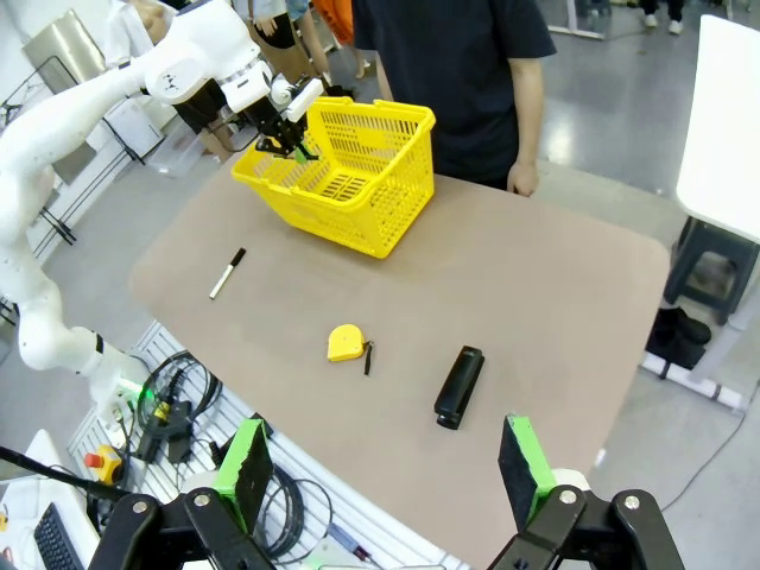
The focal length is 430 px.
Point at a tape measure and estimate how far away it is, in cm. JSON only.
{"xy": [344, 344], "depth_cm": 70.3}
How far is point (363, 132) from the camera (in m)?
0.845
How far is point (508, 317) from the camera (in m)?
0.659
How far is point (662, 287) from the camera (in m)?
0.596
